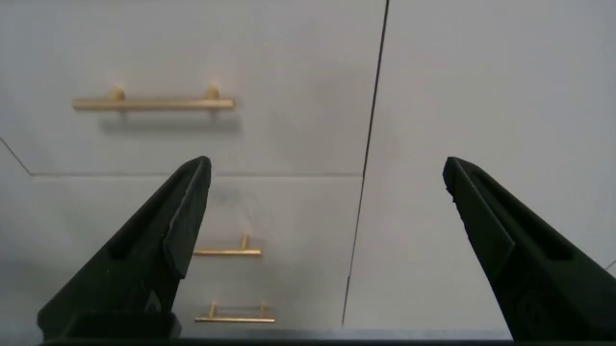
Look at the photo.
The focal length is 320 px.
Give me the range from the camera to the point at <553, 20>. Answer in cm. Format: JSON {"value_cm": 24.9}
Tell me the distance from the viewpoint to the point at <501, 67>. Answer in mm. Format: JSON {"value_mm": 279}
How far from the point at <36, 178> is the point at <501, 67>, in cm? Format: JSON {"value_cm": 51.9}
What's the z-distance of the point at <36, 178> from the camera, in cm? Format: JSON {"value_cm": 37.7}
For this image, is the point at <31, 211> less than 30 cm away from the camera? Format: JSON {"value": false}
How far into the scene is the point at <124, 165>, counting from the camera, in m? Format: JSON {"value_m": 0.365}
